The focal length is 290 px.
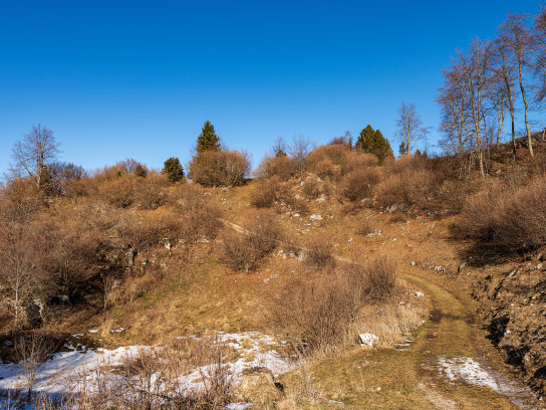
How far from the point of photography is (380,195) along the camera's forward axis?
97.1 feet

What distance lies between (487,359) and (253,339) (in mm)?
9264

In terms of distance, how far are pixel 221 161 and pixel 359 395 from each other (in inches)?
1576

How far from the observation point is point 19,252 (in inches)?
583

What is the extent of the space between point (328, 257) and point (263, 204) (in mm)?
15610

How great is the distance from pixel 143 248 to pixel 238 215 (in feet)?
38.4

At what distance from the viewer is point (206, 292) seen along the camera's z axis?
2123cm

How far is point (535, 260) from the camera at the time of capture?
39.4 ft

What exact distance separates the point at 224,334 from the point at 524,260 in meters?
14.6

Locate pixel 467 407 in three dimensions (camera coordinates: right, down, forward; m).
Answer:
(3.72, 3.86, 5.40)

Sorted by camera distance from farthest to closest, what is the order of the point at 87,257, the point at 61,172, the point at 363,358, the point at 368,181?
1. the point at 61,172
2. the point at 368,181
3. the point at 87,257
4. the point at 363,358

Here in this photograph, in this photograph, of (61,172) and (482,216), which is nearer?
(482,216)

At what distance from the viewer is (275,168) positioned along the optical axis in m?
43.3

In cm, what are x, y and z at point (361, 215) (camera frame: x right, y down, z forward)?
(942, 111, 3007)

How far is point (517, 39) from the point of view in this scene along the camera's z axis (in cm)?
2164

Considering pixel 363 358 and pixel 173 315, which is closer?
pixel 363 358

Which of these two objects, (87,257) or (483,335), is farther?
(87,257)

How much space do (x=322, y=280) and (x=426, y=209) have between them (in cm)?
1896

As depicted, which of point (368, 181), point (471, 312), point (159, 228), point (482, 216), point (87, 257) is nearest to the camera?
point (471, 312)

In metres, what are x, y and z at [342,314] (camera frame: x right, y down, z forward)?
(2.48, 3.87, 10.10)

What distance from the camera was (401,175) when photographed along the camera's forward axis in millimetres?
30267

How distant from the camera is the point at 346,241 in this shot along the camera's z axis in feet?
86.3

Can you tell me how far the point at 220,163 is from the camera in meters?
43.3
